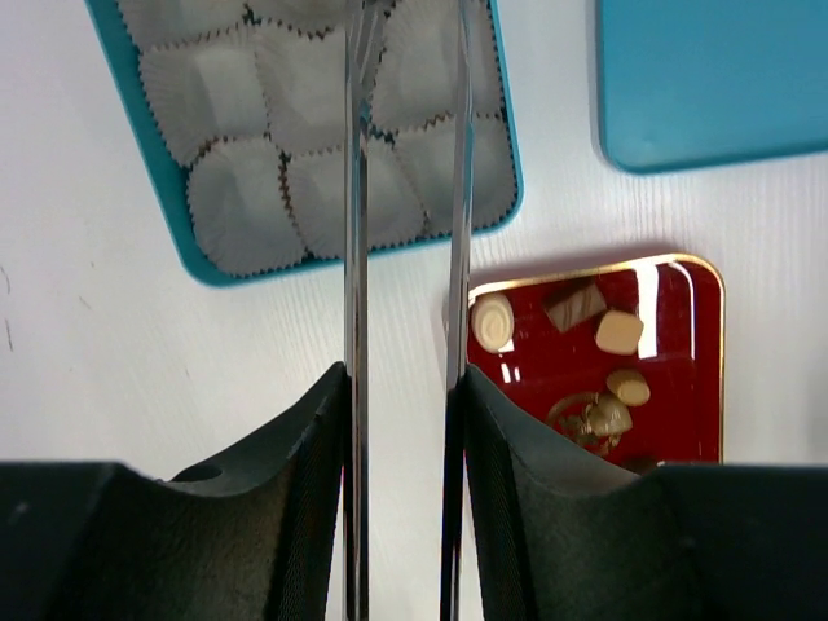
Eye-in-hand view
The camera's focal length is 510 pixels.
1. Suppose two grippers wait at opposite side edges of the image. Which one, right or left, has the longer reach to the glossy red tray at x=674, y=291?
left
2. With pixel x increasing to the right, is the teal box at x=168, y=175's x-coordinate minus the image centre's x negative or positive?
negative
